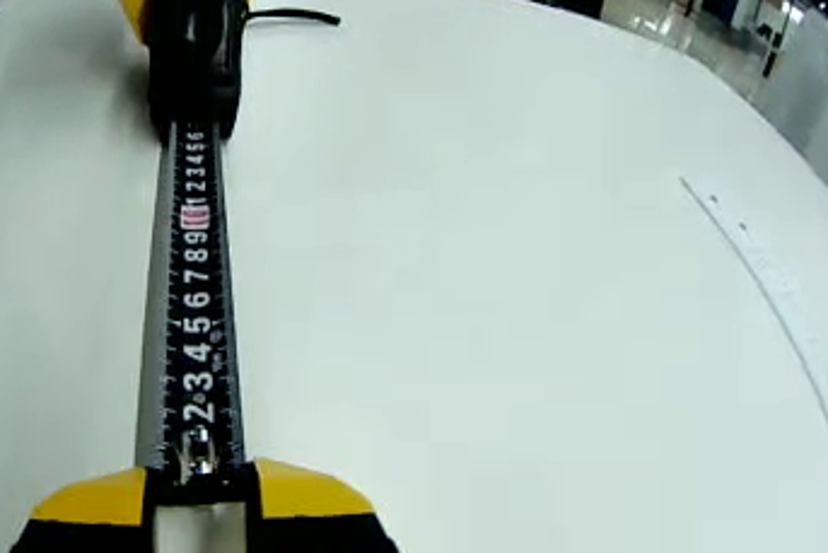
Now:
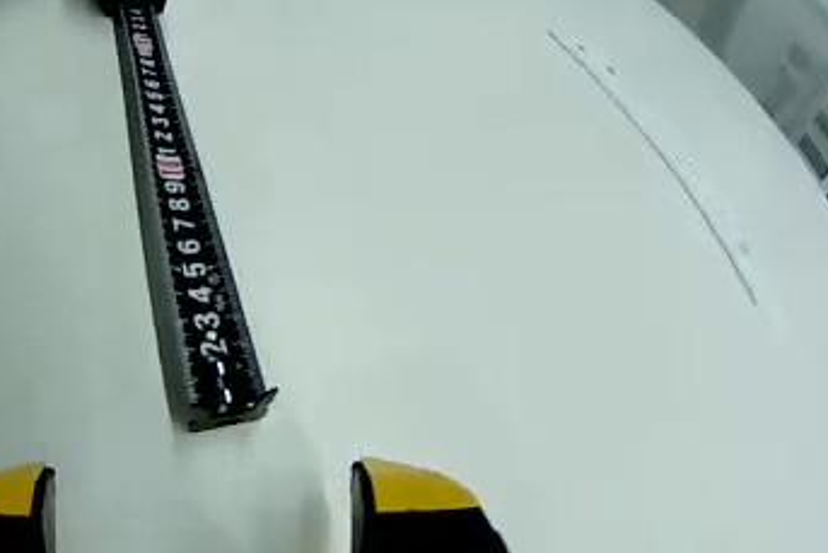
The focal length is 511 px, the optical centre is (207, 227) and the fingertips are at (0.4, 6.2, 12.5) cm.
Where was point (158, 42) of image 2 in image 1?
[214, 170]
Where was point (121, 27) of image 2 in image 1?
[168, 152]
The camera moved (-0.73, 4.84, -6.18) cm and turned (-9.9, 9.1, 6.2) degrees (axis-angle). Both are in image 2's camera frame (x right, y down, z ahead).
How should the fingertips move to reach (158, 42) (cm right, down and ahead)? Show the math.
Same point in image 1: (214, 170)
Lens distortion: too large to triangulate
Estimated depth ≈ 26.9 cm
Right of the camera ≈ -2.7 cm
Down from the camera ≈ -10.2 cm
From the fingertips = (right, down, depth) − fingertips = (-2.7, -10.2, 26.9) − (0.4, 6.2, 12.5) = (-3.1, -16.4, 14.4) cm
Would the fingertips close on that exact spot? no
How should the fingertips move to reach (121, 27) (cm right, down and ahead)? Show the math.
Same point in image 1: (168, 152)
Lens distortion: too large to triangulate
Estimated depth ≈ 28.0 cm
Right of the camera ≈ -5.0 cm
Down from the camera ≈ -11.7 cm
From the fingertips = (right, down, depth) − fingertips = (-5.0, -11.7, 28.0) − (0.4, 6.2, 12.5) = (-5.4, -17.9, 15.5) cm
Would the fingertips close on that exact spot? no
